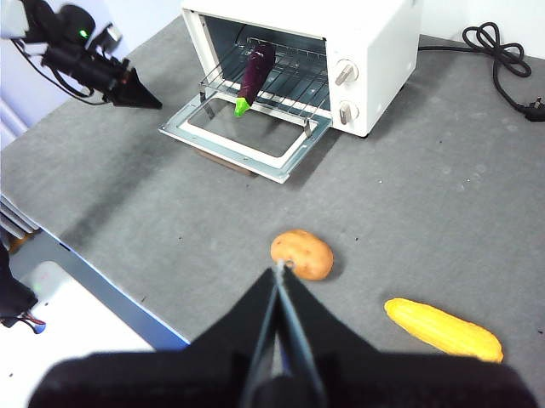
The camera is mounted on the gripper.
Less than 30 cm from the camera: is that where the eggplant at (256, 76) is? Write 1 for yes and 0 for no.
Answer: 0
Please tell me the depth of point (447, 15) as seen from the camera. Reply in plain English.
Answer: Point (447, 15) sits about 77.2 cm away.
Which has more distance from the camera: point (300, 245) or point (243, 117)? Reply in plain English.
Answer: That's point (243, 117).
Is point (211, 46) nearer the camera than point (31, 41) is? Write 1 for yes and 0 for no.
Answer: 0
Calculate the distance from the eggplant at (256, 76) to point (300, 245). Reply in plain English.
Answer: Roughly 33.3 cm.
